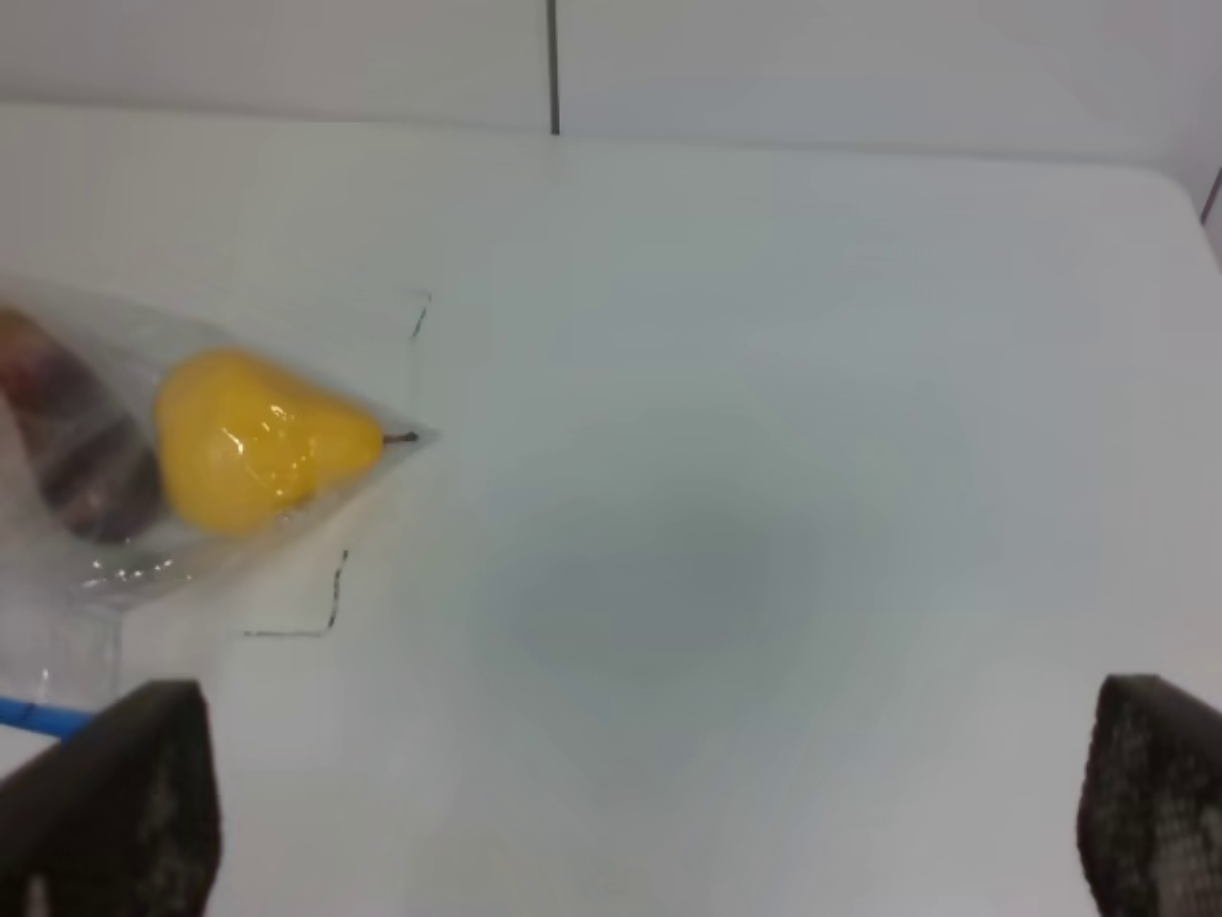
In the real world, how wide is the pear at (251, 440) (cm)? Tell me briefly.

About 7.5 centimetres, judging by the image.

